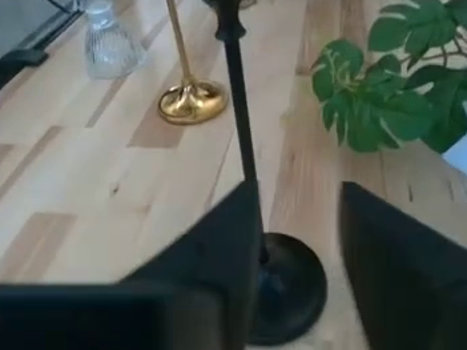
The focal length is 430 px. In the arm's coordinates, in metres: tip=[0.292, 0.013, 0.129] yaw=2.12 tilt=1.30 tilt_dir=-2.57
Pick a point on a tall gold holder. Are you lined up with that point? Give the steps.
Tall gold holder: at (194, 101)
Going straight down, the gripper lands: below the image
Offset right in the image ≈ -0.083 m
Offset up in the image ≈ 0.251 m
Image right, in the arm's axes = (cos(yaw), sin(yaw)) = (cos(2.12), sin(2.12)) = (-0.522, 0.853)
Image up, in the arm's axes = (-sin(yaw), cos(yaw)) = (-0.853, -0.522)
Move = offset right · image right + offset up · image up = -0.083 · (-0.522, 0.853) + 0.251 · (-0.853, -0.522) = (-0.171, -0.202) m
Goal = tip + move = (0.292, 0.013) + (-0.171, -0.202) = (0.121, -0.189) m
Distance to move = √((-0.171)² + (-0.202)²) = 0.265 m
Lined up (within 0.02 m)? 0.265 ≥ 0.02, so no
